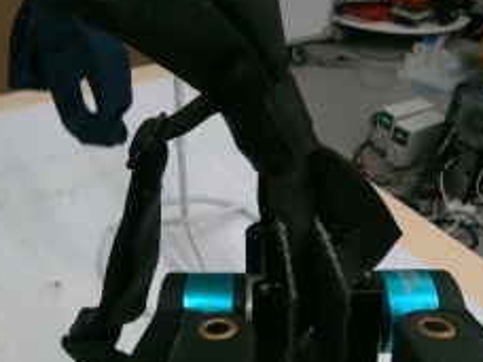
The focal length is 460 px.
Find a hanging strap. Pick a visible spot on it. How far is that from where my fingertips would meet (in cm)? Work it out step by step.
Where the fingertips would meet: at (286, 265), depth ≈ 11.2 cm
Hanging strap: at (70, 58), depth ≈ 24.1 cm
Ahead = object depth - fingertip depth = 24.1 - 11.2 = 12.9 cm
Right of the fingertips ≈ -10.3 cm
Down from the fingertips ≈ -10.1 cm
Total distance = √(ahead² + right² + down²) = √(12.9² + (-10.3)² + (-10.1)²) = 19.4 cm
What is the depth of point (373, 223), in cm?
9.7
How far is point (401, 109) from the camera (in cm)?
169.7
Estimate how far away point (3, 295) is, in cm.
32.4
